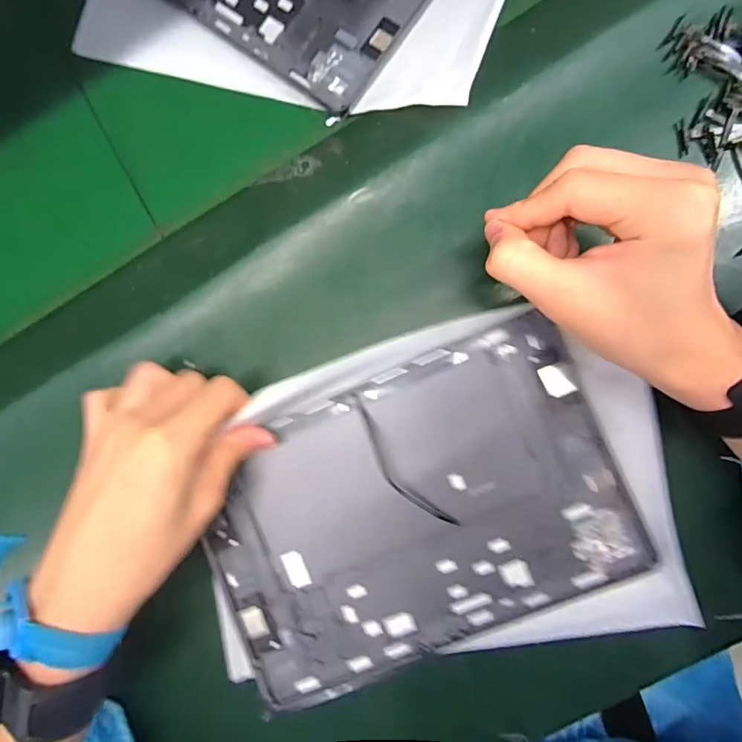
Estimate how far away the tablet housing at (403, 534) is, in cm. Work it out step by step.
Endpoints: (218, 580), (597, 423)
Real size ≈ 25.5 cm
Size in the image = sqrt((597 - 218)^2 + (580 - 423)^2) = 410 px
Focal length ≈ 490 px
Depth = focal length * real size / size in the image = 490 * 25.5 / 410 = 30.5 cm
